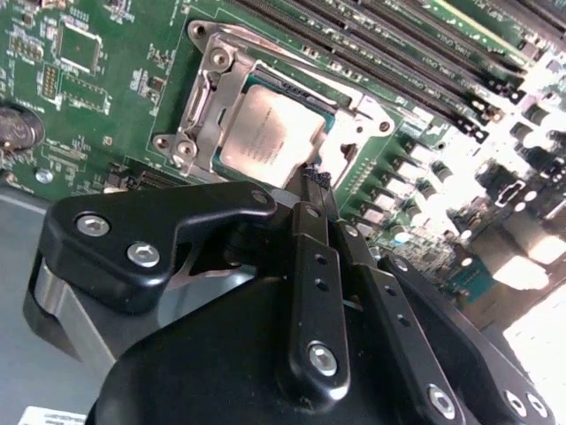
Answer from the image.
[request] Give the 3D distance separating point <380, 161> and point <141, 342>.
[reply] about 15.0 centimeters
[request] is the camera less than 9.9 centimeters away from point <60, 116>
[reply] no
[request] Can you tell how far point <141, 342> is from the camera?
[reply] about 6.0 centimeters
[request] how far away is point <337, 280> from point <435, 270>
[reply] about 16.1 centimeters
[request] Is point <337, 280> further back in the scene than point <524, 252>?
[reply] no
